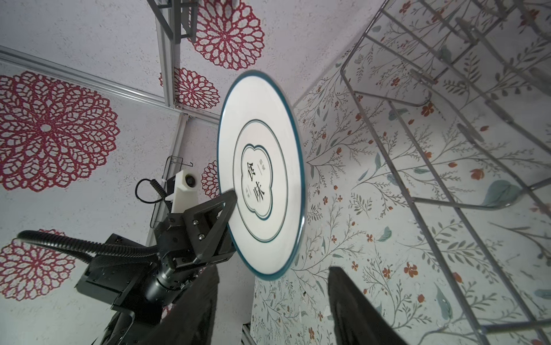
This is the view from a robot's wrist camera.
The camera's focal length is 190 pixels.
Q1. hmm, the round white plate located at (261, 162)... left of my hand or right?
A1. Left

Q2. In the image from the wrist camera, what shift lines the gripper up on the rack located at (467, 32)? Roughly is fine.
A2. Right 0.25 meters; up 0.12 meters

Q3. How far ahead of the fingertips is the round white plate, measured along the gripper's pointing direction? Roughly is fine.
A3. 0.12 meters

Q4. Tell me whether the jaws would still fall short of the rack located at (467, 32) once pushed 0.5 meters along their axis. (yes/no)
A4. No

